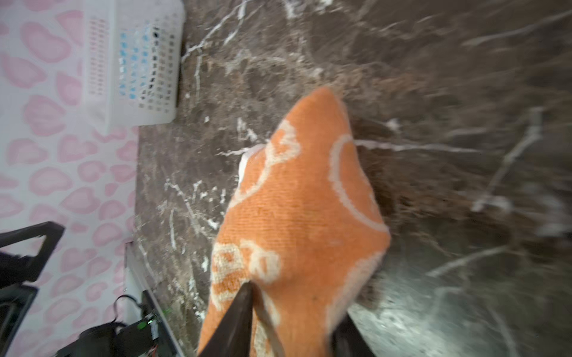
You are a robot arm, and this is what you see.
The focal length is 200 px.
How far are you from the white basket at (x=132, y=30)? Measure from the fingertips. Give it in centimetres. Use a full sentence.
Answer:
From the end effector fingertips to the white basket at (x=132, y=30) it is 37.7 centimetres.
